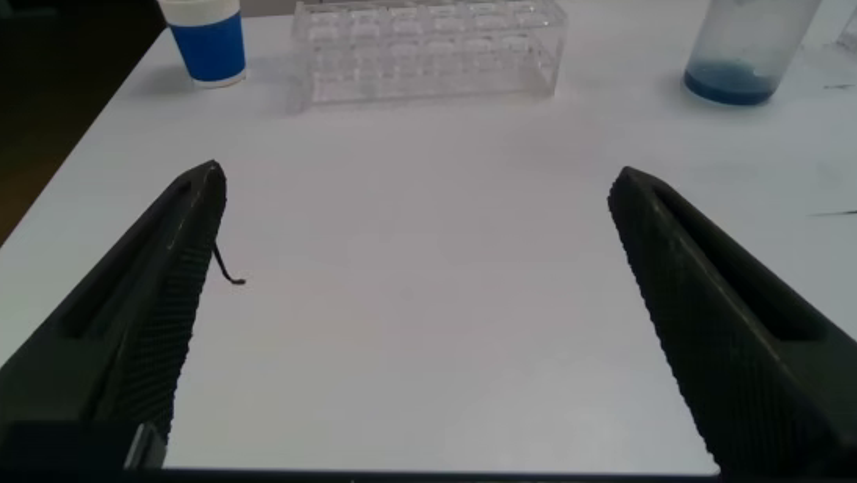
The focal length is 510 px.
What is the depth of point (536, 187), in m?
0.374
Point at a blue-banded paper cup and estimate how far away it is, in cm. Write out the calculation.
Pixel: (202, 19)
Endpoints: (176, 41), (240, 24)
Size in the image = sqrt((240 - 176)^2 + (41 - 24)^2) = 66 px
Actual size: about 6.3 cm
Distance = focal length * actual size / size in the image = 510 * 6.3 / 66 = 48.7 cm
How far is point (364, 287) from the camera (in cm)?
31.2
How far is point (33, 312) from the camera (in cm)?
31.1
